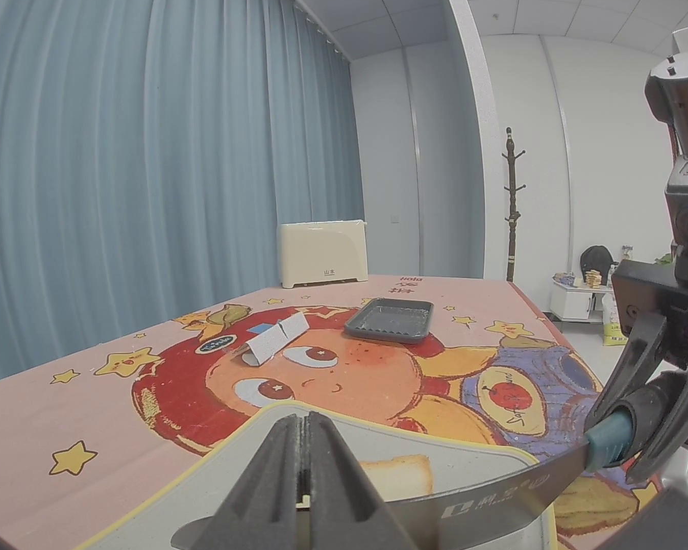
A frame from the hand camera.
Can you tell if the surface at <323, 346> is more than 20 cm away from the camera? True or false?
true
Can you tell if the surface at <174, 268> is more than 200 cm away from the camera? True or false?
false
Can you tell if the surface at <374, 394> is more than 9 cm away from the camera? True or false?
true
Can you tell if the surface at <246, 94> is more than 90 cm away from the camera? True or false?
true
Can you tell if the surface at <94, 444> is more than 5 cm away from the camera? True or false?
true
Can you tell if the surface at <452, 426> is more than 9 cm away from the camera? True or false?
true
